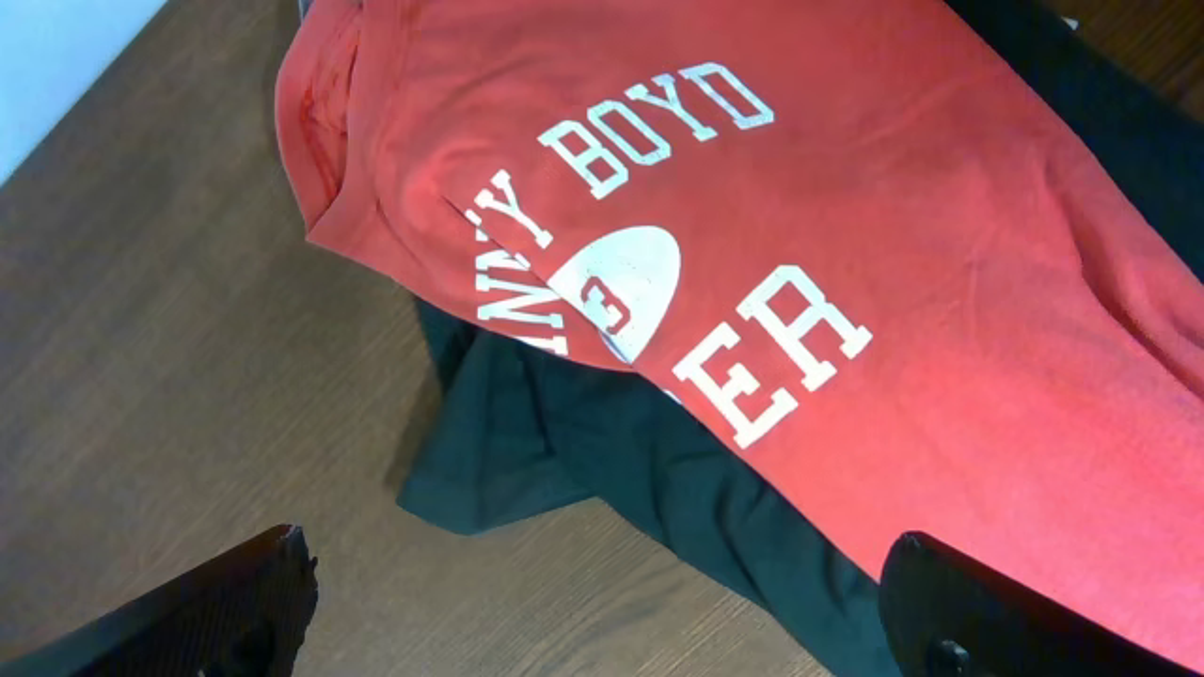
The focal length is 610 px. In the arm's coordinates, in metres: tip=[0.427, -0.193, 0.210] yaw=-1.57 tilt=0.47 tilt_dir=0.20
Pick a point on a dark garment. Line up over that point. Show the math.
Dark garment: at (602, 452)
Where the gripper would land: (639, 420)
Offset right in the picture ≈ -0.018 m
Offset up in the picture ≈ -0.016 m
Picture right, in the arm's axes = (cos(yaw), sin(yaw)) = (cos(-1.57), sin(-1.57)) = (0.001, -1.000)
Picture up, in the arm's axes = (-sin(yaw), cos(yaw)) = (1.000, 0.001)
Move = offset right × picture right + offset up × picture up = -0.018 × (0.001, -1.000) + (-0.016) × (1.000, 0.001) = (-0.016, 0.018) m
Goal = tip + move = (0.427, -0.193) + (-0.016, 0.018) = (0.411, -0.175) m
Length of the move = √((-0.016)² + 0.018²) = 0.024 m
Already lined up (within 0.02 m)? 0.024 ≥ 0.02, so no
